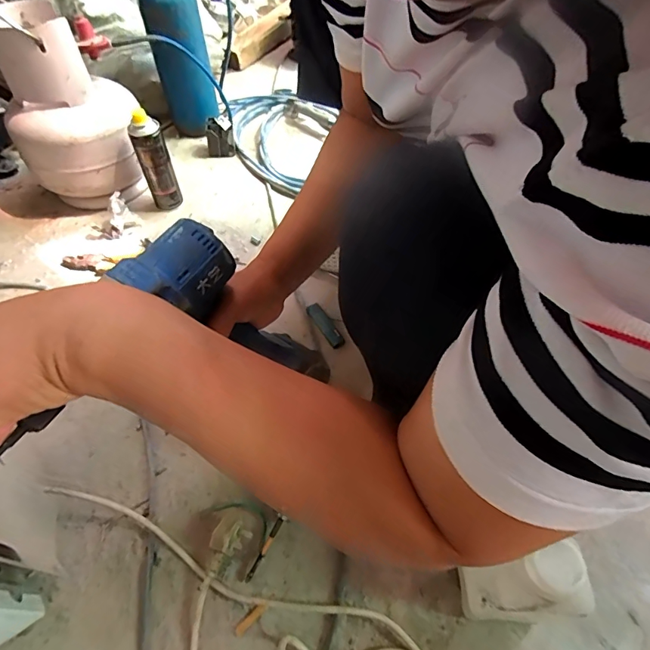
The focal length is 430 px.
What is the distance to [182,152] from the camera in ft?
2.97

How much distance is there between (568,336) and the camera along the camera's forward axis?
0.426 ft

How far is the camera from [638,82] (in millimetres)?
107

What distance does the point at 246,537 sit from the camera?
0.47m

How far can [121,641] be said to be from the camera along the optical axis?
0.42m

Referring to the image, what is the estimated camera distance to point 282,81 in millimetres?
1081

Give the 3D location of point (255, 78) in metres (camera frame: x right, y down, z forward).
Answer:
(-0.191, -0.681, 1.178)

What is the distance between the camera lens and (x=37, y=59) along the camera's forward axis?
0.61m

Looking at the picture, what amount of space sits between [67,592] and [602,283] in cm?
55.6

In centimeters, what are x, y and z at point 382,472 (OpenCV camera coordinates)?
(2.8, 7.2, 20.7)

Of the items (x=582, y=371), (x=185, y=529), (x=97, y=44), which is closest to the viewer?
(x=582, y=371)

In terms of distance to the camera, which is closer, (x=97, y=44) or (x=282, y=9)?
(x=97, y=44)

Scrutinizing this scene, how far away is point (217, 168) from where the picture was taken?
866 millimetres

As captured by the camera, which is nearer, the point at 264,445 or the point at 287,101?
the point at 264,445

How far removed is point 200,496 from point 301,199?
1.178 ft

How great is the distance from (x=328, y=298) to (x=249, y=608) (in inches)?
16.27

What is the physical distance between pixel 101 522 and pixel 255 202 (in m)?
0.58

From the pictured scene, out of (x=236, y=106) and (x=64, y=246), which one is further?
(x=236, y=106)

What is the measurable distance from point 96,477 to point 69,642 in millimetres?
163

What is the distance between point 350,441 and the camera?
0.21 m

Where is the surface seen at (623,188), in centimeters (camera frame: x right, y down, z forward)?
(7.9, -3.6, 11.3)

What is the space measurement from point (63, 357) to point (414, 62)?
24.8 cm

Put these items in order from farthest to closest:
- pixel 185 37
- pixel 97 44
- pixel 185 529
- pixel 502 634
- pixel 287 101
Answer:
pixel 287 101
pixel 185 37
pixel 97 44
pixel 185 529
pixel 502 634
